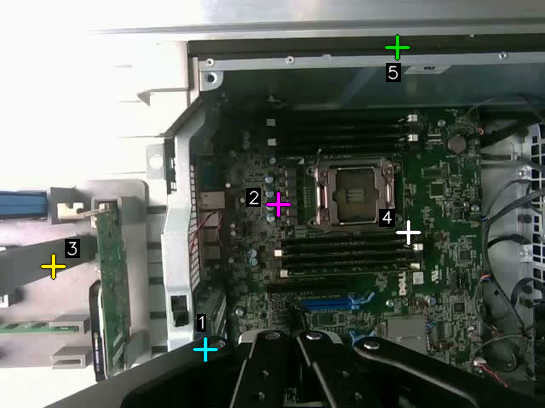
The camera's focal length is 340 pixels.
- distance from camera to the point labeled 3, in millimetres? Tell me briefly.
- About 300mm.
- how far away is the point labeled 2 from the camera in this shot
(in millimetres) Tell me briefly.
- 358mm or so.
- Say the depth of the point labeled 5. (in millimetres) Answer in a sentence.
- The point labeled 5 sits about 210mm away.
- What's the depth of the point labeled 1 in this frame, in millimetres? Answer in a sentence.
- Its depth is about 96mm.
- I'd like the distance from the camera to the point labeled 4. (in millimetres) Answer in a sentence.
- It's about 364mm away.
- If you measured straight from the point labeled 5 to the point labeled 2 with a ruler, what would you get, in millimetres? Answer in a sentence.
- The distance is about 192mm.
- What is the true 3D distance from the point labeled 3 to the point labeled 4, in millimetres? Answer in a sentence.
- I'd say 353mm.
